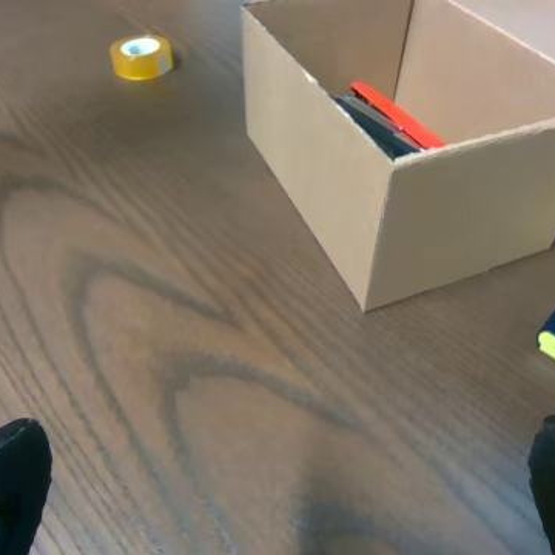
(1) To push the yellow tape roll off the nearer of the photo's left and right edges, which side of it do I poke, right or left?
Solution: right
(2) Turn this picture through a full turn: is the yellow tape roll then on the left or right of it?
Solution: left
